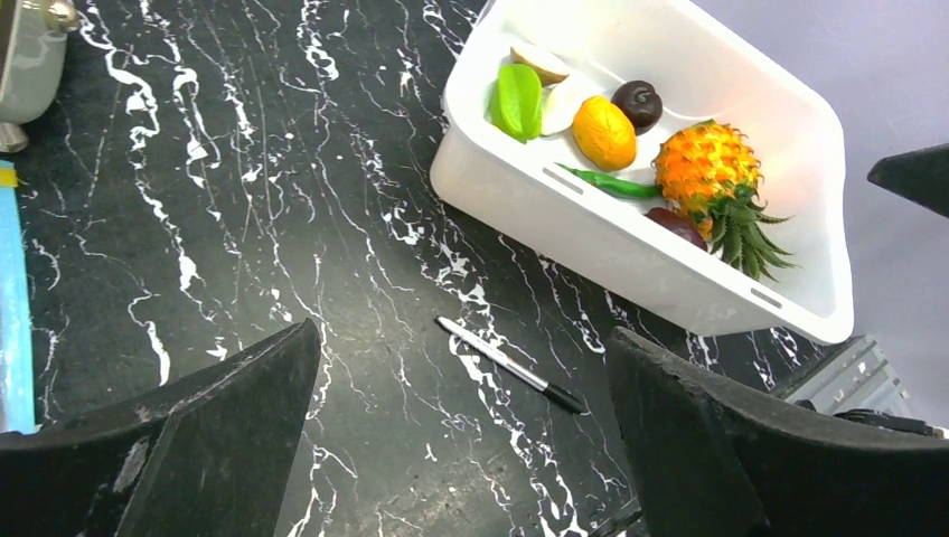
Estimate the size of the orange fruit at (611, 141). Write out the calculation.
True span: about 8.4 cm
Edge pixels: (580, 110), (631, 161)
Apparent span = sqrt((631 - 580)^2 + (161 - 110)^2) = 72 px
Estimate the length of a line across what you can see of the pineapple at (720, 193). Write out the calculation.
True span: about 19.1 cm
Edge pixels: (682, 130), (773, 279)
Apparent span = sqrt((773 - 682)^2 + (279 - 130)^2) = 175 px
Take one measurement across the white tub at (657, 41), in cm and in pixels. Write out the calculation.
True span: about 31.6 cm
Edge pixels: (605, 287), (738, 38)
Apparent span = sqrt((738 - 605)^2 + (287 - 38)^2) = 282 px
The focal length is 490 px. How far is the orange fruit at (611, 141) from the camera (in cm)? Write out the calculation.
Distance = focal length * true span / apparent span = 490 * 8.4 / 72 = 57.2 cm
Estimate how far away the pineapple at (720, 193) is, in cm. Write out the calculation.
Distance = focal length * true span / apparent span = 490 * 19.1 / 175 = 53.5 cm
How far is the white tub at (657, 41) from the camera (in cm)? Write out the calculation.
Distance = focal length * true span / apparent span = 490 * 31.6 / 282 = 54.9 cm
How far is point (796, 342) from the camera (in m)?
0.622
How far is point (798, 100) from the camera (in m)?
0.549
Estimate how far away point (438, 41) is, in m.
0.557
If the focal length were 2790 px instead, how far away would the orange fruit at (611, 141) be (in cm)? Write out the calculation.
Distance = focal length * true span / apparent span = 2790 * 8.4 / 72 = 325.5 cm
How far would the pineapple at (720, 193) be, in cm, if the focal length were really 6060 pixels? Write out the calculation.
Distance = focal length * true span / apparent span = 6060 * 19.1 / 175 = 661.4 cm
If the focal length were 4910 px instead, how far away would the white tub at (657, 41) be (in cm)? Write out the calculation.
Distance = focal length * true span / apparent span = 4910 * 31.6 / 282 = 550.2 cm
